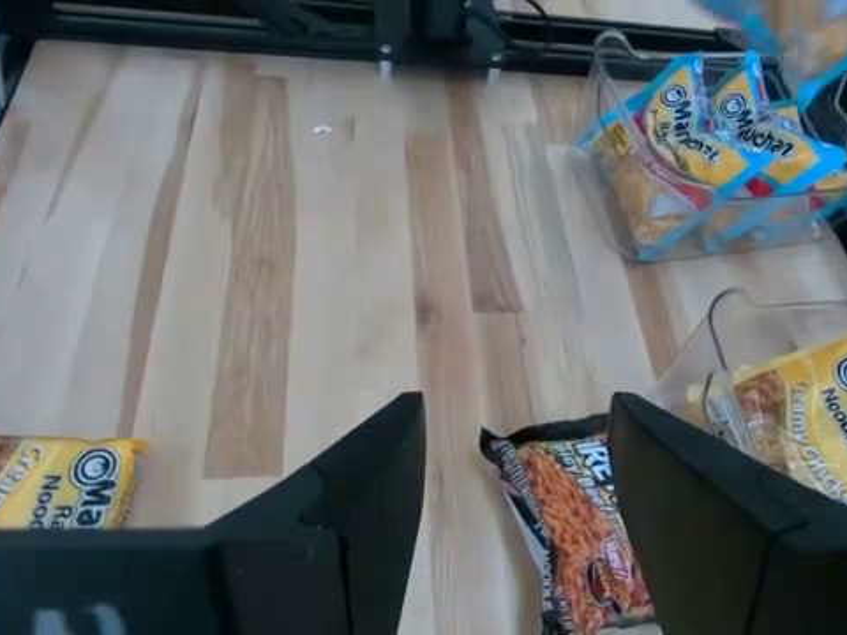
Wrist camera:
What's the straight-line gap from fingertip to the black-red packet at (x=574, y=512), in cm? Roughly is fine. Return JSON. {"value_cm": 23}
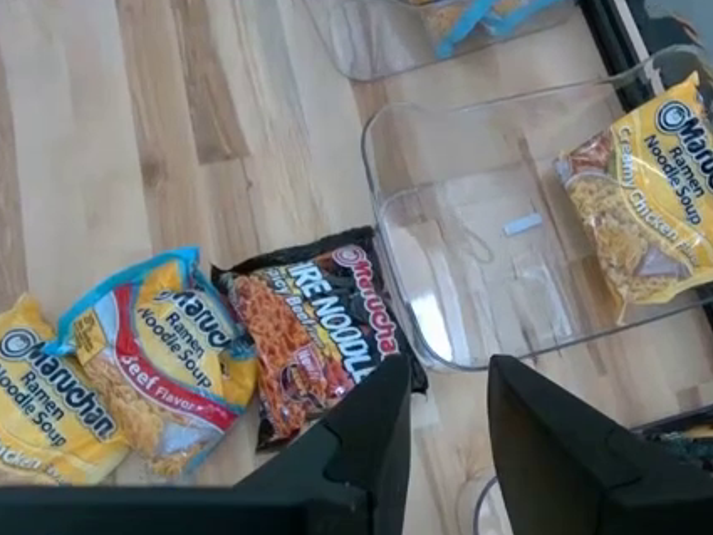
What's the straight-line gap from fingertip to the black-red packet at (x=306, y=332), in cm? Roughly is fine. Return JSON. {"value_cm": 25}
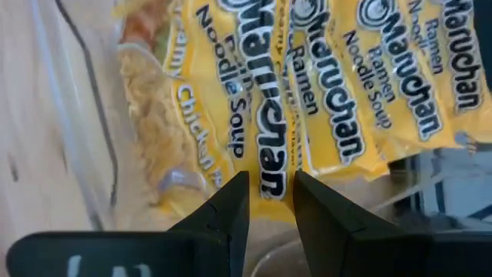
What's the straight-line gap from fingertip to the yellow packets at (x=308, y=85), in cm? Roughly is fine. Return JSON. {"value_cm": 5}
